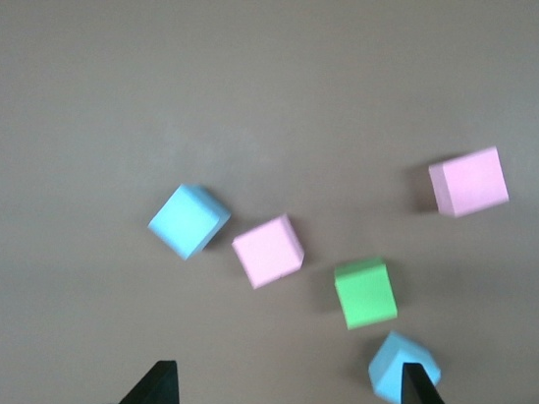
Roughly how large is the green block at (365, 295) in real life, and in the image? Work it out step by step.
True size ~ 7.7 cm
Edges: (357, 261), (372, 322)
Size in the image = sqrt((372 - 357)**2 + (322 - 261)**2) = 63 px
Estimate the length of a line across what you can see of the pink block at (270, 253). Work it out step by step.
True size ~ 6.2 cm
Edges: (258, 227), (281, 276)
Size in the image = sqrt((281 - 258)**2 + (276 - 227)**2) = 54 px
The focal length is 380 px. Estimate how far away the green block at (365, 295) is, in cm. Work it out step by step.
Distance from the camera = focal length * true size / size in the image = 380 * 7.7 / 63 = 46.4 cm
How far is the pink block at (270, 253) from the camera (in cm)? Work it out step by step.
Distance from the camera = focal length * true size / size in the image = 380 * 6.2 / 54 = 43.6 cm
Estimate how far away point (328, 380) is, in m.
0.528
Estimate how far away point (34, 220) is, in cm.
50.1
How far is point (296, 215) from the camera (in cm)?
49.3
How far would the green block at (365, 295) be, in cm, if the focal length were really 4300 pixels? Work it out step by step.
Distance from the camera = focal length * true size / size in the image = 4300 * 7.7 / 63 = 525.6 cm
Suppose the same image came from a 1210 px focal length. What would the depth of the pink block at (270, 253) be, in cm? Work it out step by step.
Distance from the camera = focal length * true size / size in the image = 1210 * 6.2 / 54 = 138.9 cm
